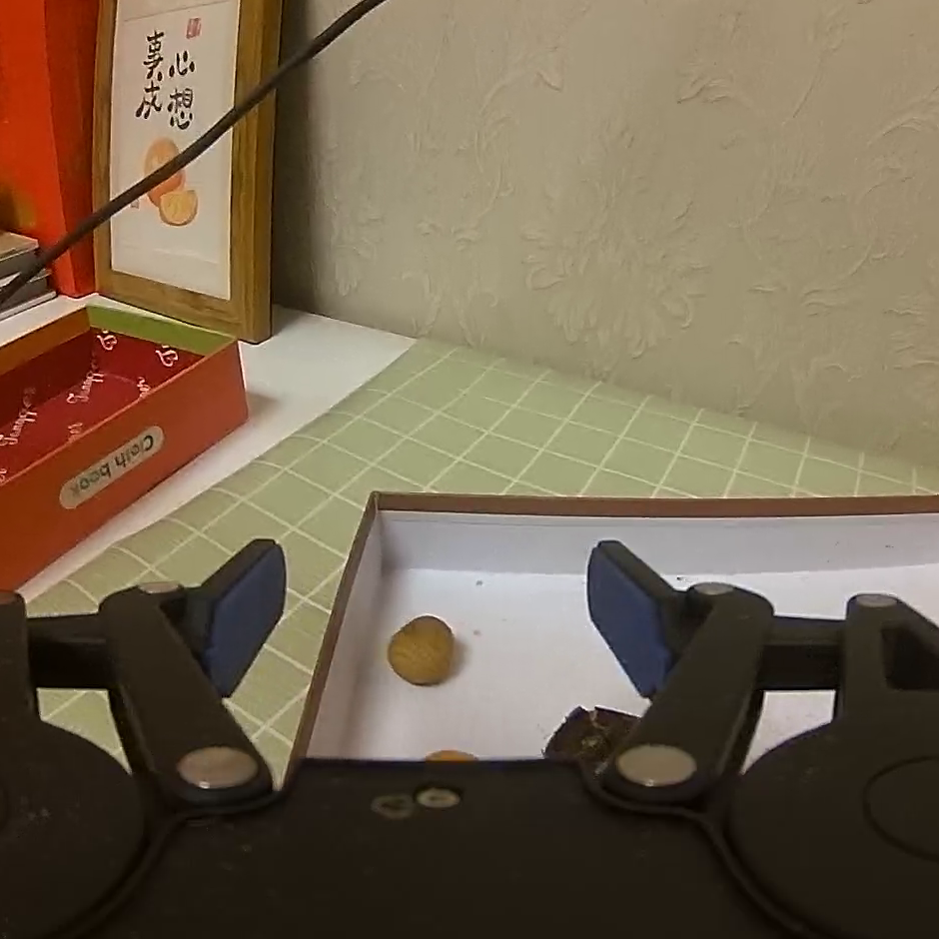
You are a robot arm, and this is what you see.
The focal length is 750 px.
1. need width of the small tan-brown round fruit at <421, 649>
2.7cm
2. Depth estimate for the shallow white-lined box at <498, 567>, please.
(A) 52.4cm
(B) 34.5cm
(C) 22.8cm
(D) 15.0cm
B
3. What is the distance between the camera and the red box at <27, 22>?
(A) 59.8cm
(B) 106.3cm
A
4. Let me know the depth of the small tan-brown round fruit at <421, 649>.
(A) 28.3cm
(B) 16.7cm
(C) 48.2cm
A
